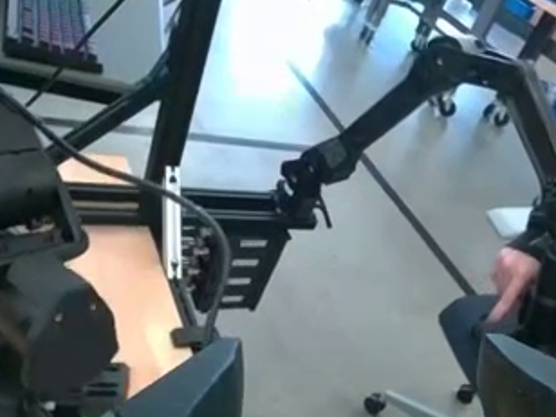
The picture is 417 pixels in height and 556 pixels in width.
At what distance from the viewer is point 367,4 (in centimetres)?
509.0

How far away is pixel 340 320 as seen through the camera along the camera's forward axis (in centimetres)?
211.5

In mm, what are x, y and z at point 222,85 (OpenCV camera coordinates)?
(-307, -688, 3383)

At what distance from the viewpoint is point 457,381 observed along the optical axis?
6.679 ft

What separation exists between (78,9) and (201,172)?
4.836 ft

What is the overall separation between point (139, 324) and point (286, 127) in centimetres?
259.5

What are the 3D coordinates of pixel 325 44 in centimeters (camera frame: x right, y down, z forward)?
(37.7, -127.1, 464.6)

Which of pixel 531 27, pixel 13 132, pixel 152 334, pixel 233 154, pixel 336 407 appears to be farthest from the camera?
pixel 531 27

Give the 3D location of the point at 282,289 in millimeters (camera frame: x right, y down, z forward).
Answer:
(18, 301, 2149)

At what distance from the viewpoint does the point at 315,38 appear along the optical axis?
15.289 ft

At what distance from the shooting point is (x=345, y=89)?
4.028 metres

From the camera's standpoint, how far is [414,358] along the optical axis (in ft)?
6.809

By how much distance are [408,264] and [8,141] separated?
232.6 cm

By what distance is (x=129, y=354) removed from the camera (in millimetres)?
662

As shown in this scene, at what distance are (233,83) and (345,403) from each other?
85.97 inches

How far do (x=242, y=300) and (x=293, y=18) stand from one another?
13.825 feet

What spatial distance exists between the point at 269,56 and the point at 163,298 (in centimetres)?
345.0

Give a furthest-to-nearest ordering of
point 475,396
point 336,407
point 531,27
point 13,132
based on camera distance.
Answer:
point 531,27 → point 475,396 → point 336,407 → point 13,132

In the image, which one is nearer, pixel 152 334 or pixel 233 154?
pixel 152 334

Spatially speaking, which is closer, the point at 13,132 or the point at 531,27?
the point at 13,132

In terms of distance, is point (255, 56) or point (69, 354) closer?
point (69, 354)

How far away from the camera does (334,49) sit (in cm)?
463.1

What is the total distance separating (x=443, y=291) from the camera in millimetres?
2473
